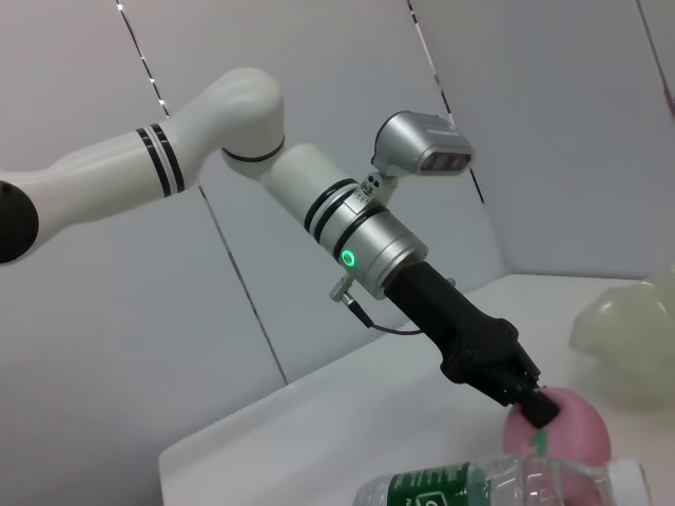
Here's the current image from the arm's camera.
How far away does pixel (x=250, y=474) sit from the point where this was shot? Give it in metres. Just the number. 0.682
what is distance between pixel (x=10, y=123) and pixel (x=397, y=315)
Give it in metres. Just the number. 0.604
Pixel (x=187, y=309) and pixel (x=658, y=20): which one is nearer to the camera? pixel (x=658, y=20)
